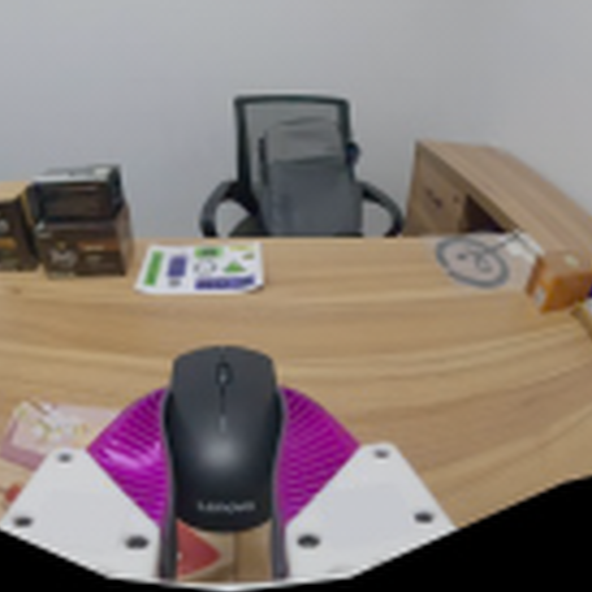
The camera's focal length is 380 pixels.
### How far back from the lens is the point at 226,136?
Depth: 160.2 cm.

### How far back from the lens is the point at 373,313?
Depth: 54.5 cm.

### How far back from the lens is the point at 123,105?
Depth: 144.1 cm.

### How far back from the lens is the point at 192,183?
Depth: 172.3 cm.

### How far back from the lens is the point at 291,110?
Depth: 123.9 cm.

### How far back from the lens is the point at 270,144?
Depth: 116.8 cm.

